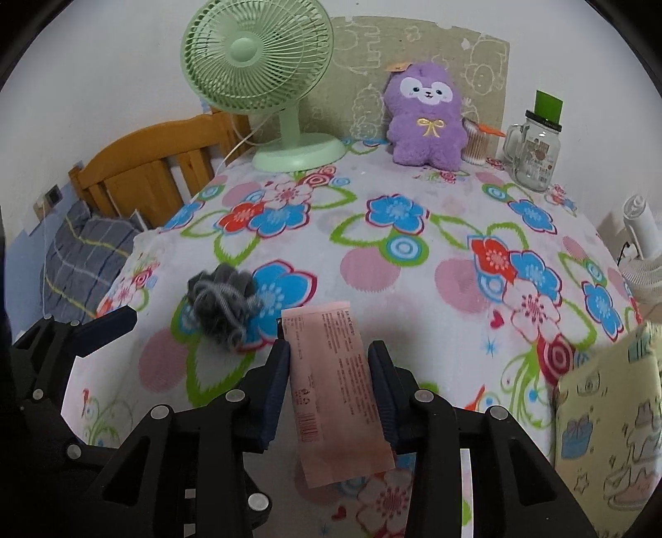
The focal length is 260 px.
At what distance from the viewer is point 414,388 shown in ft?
0.273

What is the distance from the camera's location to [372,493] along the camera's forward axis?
0.355ft

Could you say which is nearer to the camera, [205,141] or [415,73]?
[415,73]

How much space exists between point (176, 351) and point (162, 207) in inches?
28.52

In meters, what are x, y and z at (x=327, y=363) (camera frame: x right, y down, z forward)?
(-0.001, 0.038, 0.115)

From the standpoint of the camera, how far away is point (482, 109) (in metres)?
0.357

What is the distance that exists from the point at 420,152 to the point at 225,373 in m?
0.392

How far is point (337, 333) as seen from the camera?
0.415 feet

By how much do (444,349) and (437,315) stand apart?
1.19 inches

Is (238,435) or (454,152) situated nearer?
(238,435)

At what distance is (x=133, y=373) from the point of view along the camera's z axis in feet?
0.539

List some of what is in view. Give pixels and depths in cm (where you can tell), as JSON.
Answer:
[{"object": "white flowered tablecloth", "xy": [435, 289], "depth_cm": 20.2}, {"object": "yellow printed cushion", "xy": [612, 425]}, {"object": "flat pink packet", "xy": [333, 392], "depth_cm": 10.6}]

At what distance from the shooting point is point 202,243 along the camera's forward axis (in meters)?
0.270

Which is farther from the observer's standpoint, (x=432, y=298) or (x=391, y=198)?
(x=391, y=198)

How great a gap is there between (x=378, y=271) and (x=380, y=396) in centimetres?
14.2

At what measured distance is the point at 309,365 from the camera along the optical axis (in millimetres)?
115

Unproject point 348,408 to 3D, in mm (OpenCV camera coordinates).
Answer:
(9, 54, 101)

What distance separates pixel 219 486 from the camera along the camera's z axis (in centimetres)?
4.2
